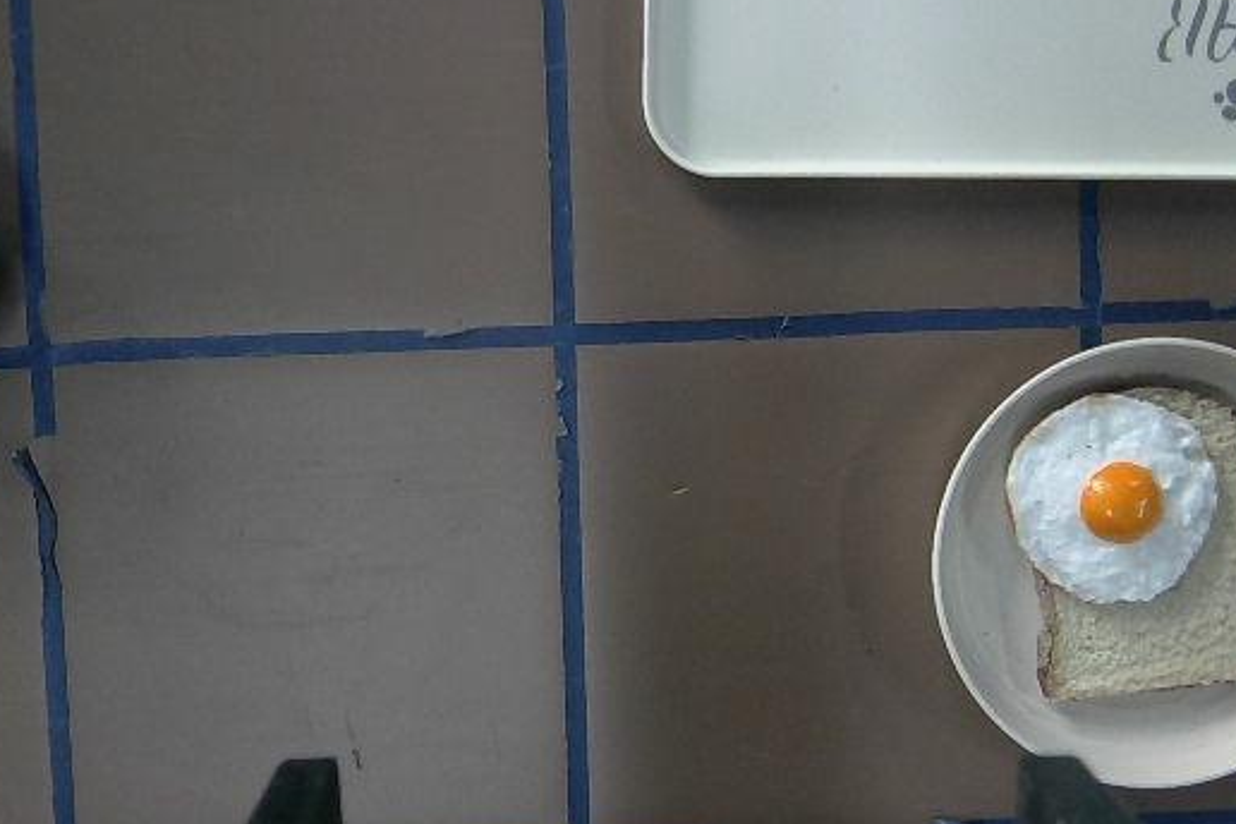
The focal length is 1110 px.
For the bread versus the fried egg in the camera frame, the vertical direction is down.
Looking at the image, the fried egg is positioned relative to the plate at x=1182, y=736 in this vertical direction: up.
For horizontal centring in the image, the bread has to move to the left.
